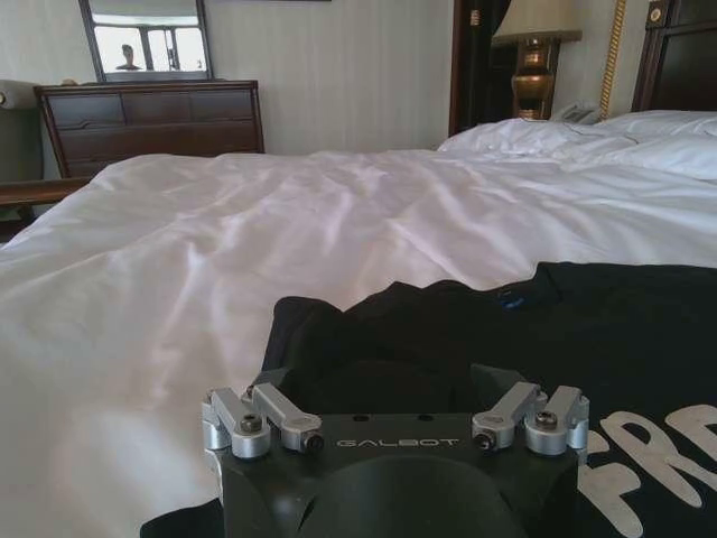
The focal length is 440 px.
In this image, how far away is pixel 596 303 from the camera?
1.152 ft

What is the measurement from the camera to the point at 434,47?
10.881ft

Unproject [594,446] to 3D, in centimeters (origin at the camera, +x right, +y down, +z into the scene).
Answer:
(10.9, 8.0, 20.4)

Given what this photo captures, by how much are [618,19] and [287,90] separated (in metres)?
2.025

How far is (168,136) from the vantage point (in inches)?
99.74

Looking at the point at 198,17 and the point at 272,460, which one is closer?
the point at 272,460

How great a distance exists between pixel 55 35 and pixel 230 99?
3.594 ft

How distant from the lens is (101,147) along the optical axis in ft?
8.014

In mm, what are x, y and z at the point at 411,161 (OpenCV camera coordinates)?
(138, -304, 1189)

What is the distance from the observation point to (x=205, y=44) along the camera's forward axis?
2.794m

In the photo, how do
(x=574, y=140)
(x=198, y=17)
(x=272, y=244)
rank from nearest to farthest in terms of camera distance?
(x=272, y=244) < (x=574, y=140) < (x=198, y=17)

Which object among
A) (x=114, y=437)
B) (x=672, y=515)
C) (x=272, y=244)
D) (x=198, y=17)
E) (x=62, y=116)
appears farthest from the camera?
(x=198, y=17)

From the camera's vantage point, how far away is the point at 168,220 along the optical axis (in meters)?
0.631

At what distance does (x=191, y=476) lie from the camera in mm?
201

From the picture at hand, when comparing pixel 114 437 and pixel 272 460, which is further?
pixel 114 437

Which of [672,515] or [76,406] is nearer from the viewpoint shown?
[672,515]

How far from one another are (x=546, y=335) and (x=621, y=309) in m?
0.082

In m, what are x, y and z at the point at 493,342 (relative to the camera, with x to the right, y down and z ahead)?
(0.088, 0.044, 0.291)

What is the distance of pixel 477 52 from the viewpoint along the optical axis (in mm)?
3253

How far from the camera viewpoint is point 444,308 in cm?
33.4

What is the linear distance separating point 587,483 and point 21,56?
3436mm

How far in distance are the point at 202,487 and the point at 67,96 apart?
9.150 feet

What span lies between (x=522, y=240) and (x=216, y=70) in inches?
117.23
